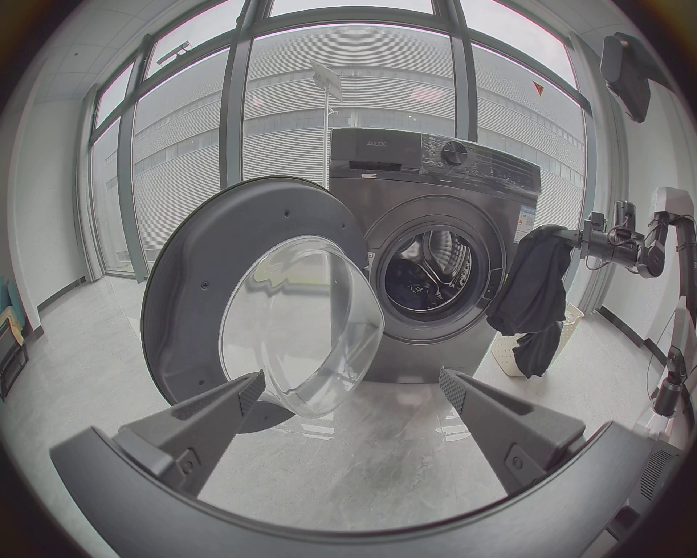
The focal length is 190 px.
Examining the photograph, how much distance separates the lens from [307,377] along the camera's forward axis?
367 millimetres

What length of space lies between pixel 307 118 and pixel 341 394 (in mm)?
1372

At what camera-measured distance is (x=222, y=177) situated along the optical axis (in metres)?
0.969

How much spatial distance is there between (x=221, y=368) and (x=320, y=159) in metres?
1.202

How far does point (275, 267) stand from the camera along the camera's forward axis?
0.771 feet

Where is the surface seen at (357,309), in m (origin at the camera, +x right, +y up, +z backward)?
(0.017, -0.065, -0.386)

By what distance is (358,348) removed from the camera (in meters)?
0.377

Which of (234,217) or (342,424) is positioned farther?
(342,424)

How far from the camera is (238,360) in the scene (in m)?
0.210

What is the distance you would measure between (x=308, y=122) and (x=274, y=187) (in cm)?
114.2

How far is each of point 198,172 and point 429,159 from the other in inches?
59.20

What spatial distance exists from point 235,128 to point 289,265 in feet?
4.325

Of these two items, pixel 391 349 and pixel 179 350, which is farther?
pixel 391 349

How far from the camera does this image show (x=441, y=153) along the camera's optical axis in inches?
14.14

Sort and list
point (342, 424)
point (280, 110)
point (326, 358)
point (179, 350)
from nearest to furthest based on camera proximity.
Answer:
1. point (179, 350)
2. point (326, 358)
3. point (342, 424)
4. point (280, 110)

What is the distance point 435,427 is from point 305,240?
0.714m

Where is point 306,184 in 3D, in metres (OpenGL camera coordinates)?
(-0.059, 0.133, -0.248)

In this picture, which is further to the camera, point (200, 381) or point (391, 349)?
point (391, 349)

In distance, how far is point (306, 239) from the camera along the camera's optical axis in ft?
0.876

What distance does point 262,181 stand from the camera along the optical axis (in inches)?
7.84

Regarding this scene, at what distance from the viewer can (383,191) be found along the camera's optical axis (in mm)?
417

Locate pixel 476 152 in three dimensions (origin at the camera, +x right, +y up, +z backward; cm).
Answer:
(31.0, 30.5, -34.8)

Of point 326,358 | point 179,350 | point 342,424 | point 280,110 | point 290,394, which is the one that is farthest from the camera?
point 280,110
